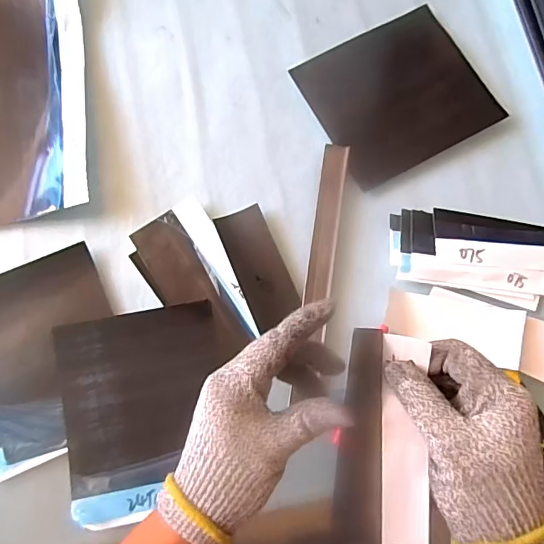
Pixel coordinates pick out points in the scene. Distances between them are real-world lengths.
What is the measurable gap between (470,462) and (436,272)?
25.8 centimetres

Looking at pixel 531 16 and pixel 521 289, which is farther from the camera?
pixel 531 16

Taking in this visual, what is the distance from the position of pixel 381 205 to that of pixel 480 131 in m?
0.148

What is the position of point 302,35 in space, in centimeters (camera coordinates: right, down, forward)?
(3.5, -27.7, 56.2)

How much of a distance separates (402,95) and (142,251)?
1.083 ft

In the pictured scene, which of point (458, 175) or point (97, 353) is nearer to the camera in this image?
point (97, 353)

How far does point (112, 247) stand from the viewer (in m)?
0.507

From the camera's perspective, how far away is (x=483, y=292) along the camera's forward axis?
0.489 metres

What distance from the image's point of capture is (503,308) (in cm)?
48.4

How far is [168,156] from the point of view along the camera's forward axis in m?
0.532

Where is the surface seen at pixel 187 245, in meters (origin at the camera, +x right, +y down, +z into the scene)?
(-0.088, -0.028, 0.497)

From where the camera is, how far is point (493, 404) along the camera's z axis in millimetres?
275

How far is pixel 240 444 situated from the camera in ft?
0.933

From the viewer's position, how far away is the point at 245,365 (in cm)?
29.6

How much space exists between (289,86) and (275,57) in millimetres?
42

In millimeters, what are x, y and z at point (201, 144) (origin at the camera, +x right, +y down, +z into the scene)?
(-79, -144, 537)

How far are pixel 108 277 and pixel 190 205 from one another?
0.376 feet

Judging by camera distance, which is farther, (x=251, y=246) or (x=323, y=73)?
(x=323, y=73)

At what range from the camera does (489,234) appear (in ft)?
1.659

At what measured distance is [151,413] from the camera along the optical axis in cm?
47.4

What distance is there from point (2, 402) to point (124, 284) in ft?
0.534
